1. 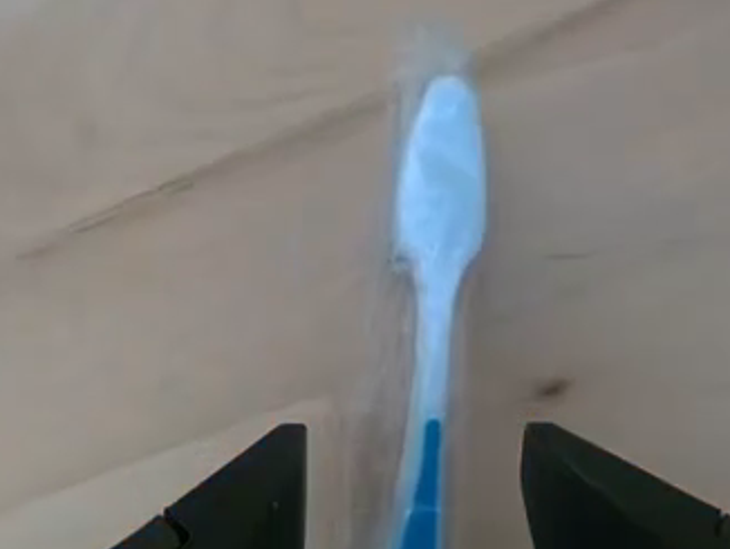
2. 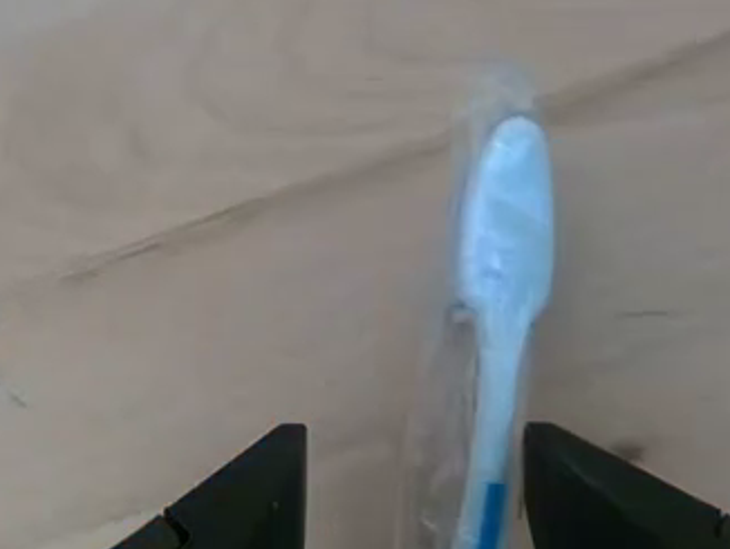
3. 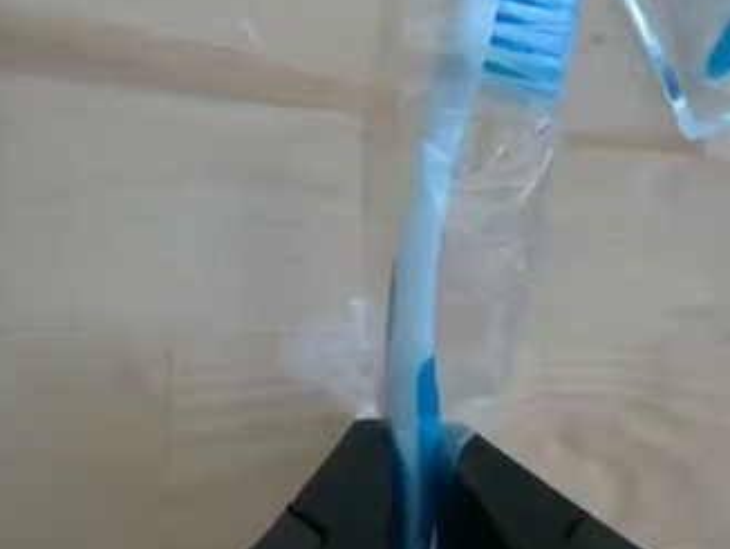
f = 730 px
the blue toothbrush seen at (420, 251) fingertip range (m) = 0.06
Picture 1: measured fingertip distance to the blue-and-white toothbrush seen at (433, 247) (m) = 0.03
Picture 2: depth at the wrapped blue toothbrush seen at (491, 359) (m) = 0.11
